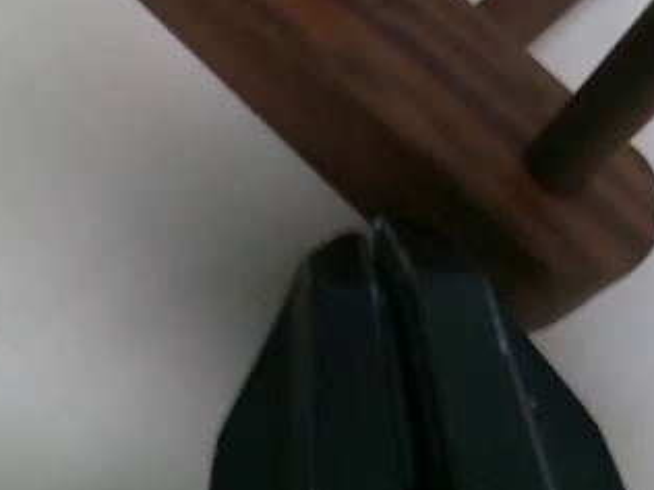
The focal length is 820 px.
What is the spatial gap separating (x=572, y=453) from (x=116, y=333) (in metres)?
0.06

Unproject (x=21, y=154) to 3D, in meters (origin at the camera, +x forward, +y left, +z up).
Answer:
(0.104, 0.040, 0.012)

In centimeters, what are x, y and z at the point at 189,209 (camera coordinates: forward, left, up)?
(10.6, 1.8, 0.5)

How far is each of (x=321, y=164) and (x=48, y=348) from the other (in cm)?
4.2

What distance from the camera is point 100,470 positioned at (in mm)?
90

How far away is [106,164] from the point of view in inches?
4.18

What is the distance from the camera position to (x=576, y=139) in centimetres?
9.2

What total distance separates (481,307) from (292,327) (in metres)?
0.02

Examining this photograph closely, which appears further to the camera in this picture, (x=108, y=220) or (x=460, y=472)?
(x=108, y=220)

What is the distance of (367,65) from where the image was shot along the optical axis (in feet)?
0.33

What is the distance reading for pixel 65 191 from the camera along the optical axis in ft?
0.34

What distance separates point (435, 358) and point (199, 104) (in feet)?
0.20

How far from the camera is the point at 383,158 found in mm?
102

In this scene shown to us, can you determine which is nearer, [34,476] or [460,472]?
[460,472]

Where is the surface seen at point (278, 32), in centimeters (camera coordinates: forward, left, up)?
(10.4, 0.6, 2.7)

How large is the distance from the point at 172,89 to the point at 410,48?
0.112 ft

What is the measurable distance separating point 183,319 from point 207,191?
0.02m

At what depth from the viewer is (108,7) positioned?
11.7cm

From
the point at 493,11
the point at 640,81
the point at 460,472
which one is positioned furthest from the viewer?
the point at 493,11

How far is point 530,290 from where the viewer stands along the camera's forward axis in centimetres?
9.9

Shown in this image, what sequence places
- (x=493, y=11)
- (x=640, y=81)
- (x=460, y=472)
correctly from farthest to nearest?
(x=493, y=11), (x=640, y=81), (x=460, y=472)

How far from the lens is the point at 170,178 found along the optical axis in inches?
4.22
